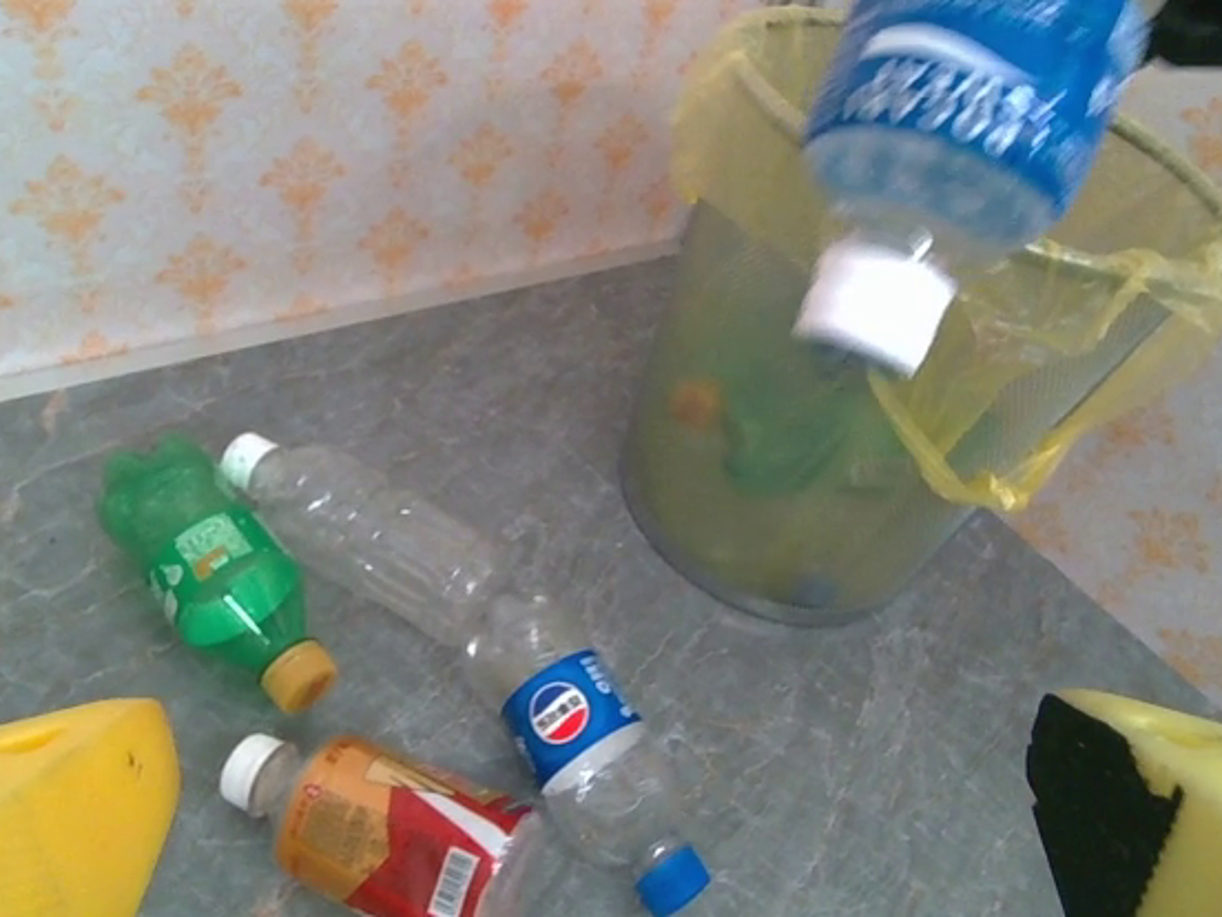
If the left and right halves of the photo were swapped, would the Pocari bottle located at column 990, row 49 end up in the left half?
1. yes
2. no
1
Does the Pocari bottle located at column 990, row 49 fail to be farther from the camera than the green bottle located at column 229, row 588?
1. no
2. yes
2
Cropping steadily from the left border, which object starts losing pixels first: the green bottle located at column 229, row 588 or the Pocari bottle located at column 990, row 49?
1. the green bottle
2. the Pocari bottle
1
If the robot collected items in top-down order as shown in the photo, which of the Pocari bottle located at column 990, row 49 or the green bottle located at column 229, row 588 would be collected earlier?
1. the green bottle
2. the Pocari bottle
2
